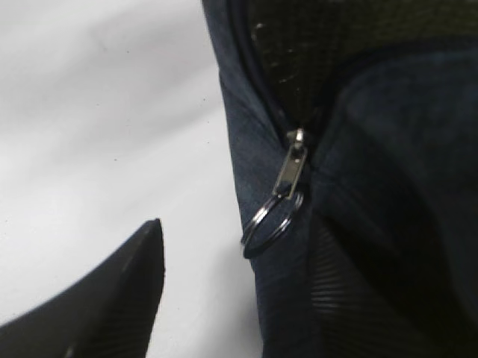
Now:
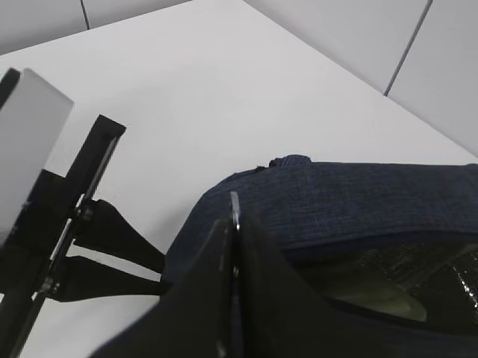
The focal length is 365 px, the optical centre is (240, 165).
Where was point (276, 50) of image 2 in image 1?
out of view
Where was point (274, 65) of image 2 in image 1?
out of view
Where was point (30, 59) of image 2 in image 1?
out of view
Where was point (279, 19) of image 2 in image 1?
out of view
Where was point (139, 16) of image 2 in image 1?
out of view
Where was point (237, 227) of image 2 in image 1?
on the gripper
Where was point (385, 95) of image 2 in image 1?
out of view
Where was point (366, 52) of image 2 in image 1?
out of view
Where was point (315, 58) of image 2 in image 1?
out of view
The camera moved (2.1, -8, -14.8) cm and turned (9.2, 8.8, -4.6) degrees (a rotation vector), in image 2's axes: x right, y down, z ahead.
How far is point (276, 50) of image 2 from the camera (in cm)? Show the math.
In image 1: out of view, so can't triangulate
Depth ≈ 63.1 cm
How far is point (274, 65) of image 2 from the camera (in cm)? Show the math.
In image 1: out of view, so can't triangulate
Depth ≈ 60.1 cm
